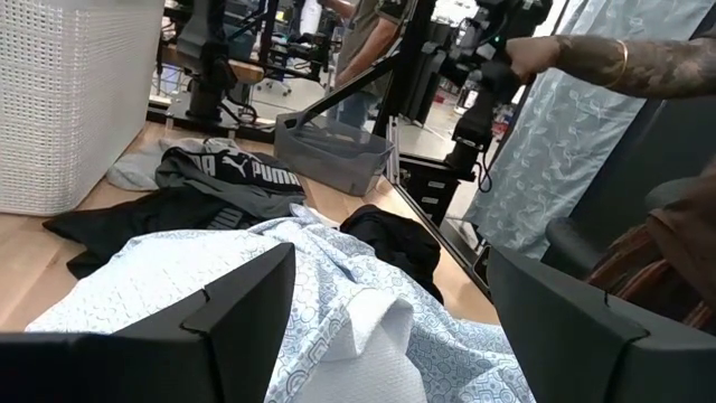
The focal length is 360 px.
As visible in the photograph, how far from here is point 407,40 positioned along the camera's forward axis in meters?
0.86

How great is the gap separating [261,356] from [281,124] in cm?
59.7

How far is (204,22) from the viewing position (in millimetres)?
589

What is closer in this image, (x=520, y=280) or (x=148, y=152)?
(x=520, y=280)

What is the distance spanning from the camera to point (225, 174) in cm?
48.6

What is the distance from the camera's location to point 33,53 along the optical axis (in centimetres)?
27.6

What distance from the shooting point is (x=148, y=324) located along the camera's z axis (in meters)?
0.06

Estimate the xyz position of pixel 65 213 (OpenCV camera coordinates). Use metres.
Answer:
(-0.278, 0.008, 0.337)

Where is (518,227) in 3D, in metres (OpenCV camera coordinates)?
(1.108, 0.162, 2.535)

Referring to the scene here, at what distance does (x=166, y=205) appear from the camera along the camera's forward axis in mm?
396

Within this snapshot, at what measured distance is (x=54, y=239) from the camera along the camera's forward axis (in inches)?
12.09

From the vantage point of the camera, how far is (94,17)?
13.20 inches

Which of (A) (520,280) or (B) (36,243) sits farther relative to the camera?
(B) (36,243)

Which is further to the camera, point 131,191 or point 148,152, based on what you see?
point 148,152

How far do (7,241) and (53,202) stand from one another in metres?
0.05

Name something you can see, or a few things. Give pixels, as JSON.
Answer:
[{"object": "pale blue patterned shirt", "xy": [168, 269]}]

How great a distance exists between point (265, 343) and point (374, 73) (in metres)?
0.86

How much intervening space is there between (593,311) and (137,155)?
0.55 meters
